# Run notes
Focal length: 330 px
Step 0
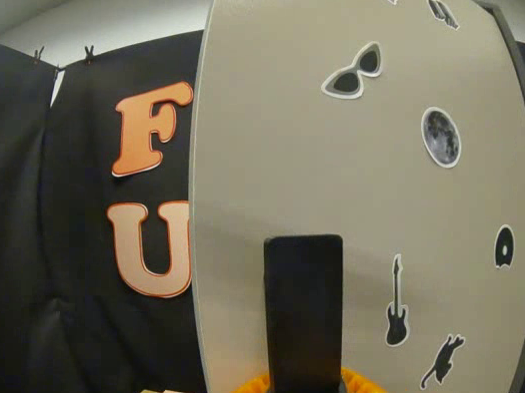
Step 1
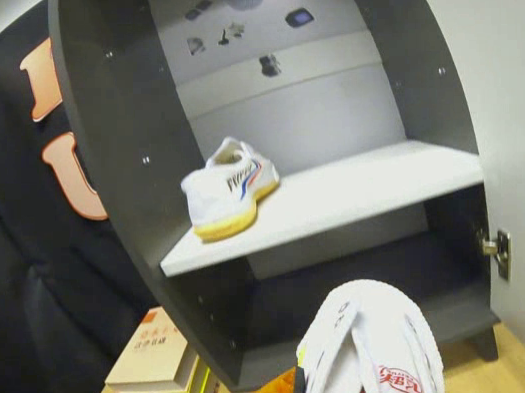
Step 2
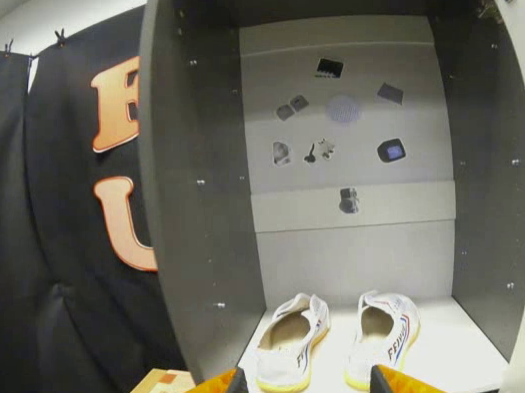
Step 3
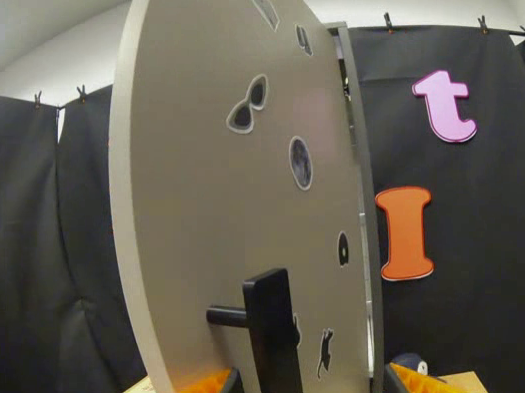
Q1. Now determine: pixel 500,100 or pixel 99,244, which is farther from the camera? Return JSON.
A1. {"value": "pixel 99,244"}

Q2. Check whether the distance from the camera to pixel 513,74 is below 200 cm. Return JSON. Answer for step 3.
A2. {"value": true}

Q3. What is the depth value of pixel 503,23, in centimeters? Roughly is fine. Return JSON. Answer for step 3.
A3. {"value_cm": 73}

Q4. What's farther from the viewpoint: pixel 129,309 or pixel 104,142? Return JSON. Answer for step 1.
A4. {"value": "pixel 129,309"}

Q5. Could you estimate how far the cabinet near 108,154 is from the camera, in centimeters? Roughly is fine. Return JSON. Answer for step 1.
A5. {"value_cm": 28}

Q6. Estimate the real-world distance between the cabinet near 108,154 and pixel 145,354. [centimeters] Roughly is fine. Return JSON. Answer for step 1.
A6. {"value_cm": 37}

